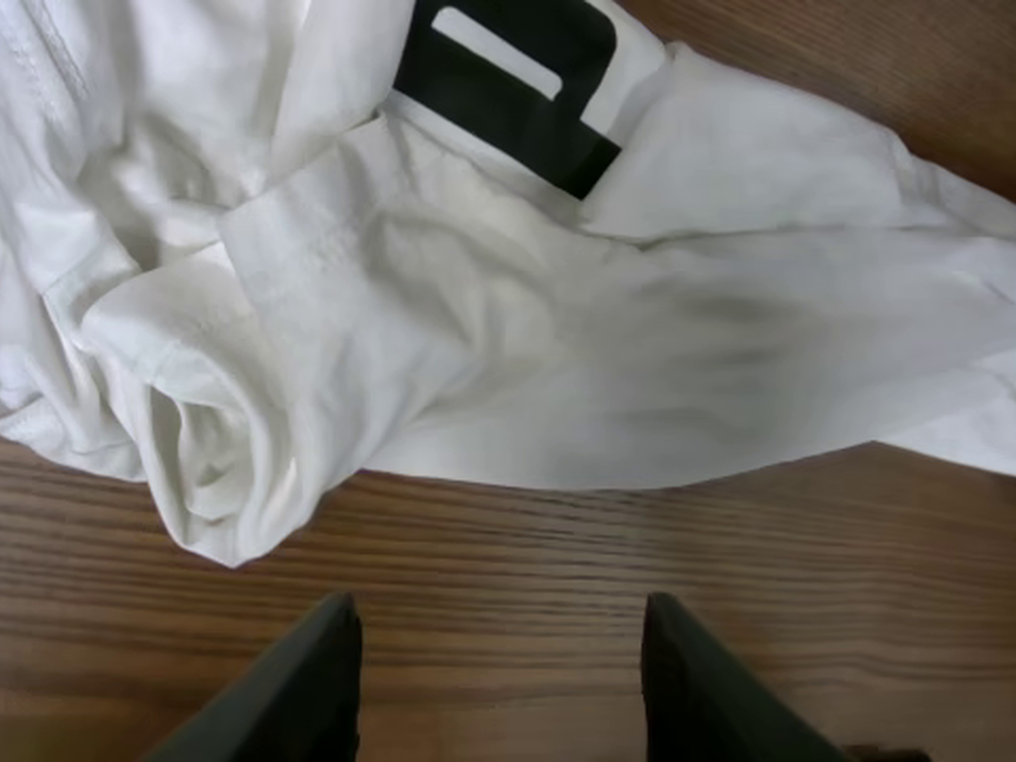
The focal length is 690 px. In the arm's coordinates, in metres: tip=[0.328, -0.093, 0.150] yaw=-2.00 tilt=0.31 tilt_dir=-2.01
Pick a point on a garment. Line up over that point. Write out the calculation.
Garment: pixel (447, 240)
Going straight down, the gripper lands at: (386, 339)
Gap right in the image ≈ 0.023 m
Gap up in the image ≈ 0.018 m
Image right, in the arm's axes = (cos(yaw), sin(yaw)) = (cos(-2.00), sin(-2.00)) = (-0.416, -0.909)
Image up, in the arm's axes = (-sin(yaw), cos(yaw)) = (0.909, -0.416)
Move = gap right × image right + gap up × image up = 0.023 × (-0.416, -0.909) + 0.018 × (0.909, -0.416) = (0.007, -0.028) m
New position = tip + move = (0.328, -0.093) + (0.007, -0.028) = (0.335, -0.121) m
Length of the move = √(0.007² + (-0.028)²) = 0.029 m
Lined up before moving (within 0.02 m)? 0.029 ≥ 0.02, so no
